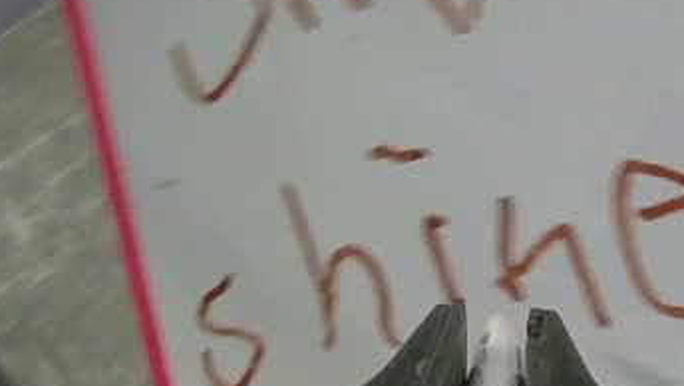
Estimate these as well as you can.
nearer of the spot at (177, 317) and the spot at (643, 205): spot at (643, 205)
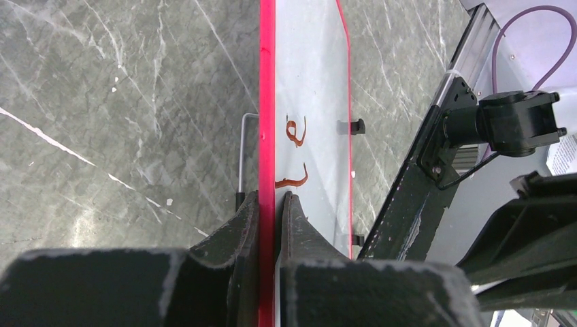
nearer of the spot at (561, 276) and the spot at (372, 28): spot at (561, 276)
